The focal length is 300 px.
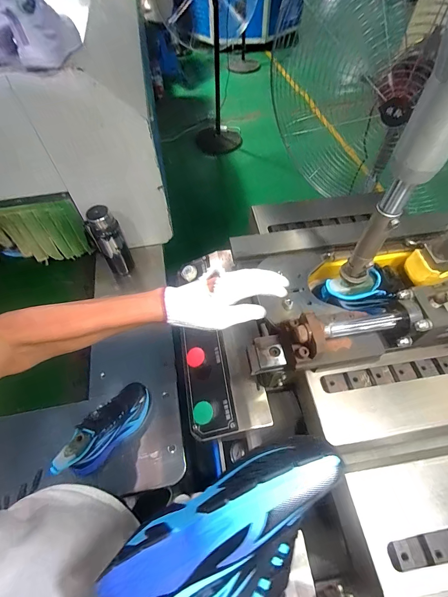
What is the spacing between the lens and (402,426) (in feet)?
1.456

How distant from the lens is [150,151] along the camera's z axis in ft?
2.688

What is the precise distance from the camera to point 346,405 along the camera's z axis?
0.465 m

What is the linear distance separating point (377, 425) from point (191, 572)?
338mm

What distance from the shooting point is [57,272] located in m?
1.055

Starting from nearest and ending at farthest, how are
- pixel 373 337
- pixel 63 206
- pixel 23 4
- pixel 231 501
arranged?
pixel 231 501 → pixel 373 337 → pixel 23 4 → pixel 63 206

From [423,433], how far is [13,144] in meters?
1.071

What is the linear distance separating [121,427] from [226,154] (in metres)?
2.433

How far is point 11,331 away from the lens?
37.3 cm

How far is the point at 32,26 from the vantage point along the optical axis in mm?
575

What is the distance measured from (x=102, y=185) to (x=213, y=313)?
66.7cm

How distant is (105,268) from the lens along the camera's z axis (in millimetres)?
1052

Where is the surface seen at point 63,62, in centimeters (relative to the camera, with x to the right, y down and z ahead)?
(-34.0, -49.9, 63.3)

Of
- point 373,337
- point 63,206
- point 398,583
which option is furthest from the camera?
point 63,206

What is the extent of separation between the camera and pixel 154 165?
853mm

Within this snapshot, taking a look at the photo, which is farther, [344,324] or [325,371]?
[325,371]

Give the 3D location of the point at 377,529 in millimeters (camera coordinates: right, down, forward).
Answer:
(184, 278, 353)

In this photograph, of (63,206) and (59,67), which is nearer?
(59,67)

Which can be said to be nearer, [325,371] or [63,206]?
[325,371]

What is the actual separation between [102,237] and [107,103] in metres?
0.334

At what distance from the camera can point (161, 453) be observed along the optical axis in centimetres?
71.9

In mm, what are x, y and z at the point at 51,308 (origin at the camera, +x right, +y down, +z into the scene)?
(-236, 14, 407)

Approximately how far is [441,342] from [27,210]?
1.095 meters
